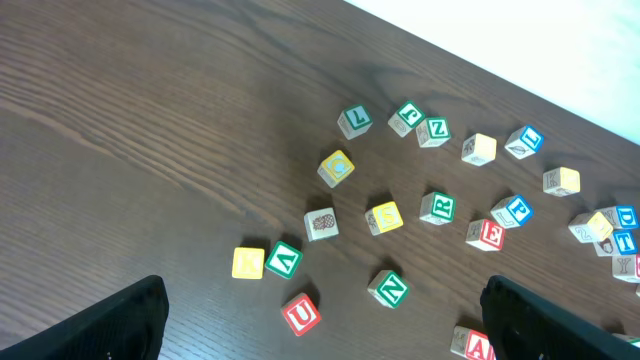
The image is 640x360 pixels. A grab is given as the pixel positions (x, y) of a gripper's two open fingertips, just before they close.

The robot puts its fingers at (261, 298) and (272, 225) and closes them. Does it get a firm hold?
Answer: Yes

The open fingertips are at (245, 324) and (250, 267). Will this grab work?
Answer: No

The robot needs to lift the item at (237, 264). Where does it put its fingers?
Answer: [[266, 288], [268, 233]]

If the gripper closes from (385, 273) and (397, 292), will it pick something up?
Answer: No

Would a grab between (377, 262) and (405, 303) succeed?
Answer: Yes

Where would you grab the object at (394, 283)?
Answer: [[368, 272], [401, 305]]

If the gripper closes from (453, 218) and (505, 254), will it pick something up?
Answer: Yes

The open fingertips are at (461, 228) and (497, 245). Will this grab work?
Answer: Yes

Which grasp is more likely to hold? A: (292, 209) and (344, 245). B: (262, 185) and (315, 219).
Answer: A

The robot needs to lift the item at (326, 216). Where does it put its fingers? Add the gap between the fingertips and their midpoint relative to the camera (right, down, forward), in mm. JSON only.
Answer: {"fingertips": [[296, 231], [340, 221]], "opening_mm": 53, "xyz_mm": [-4, 54, 378]}

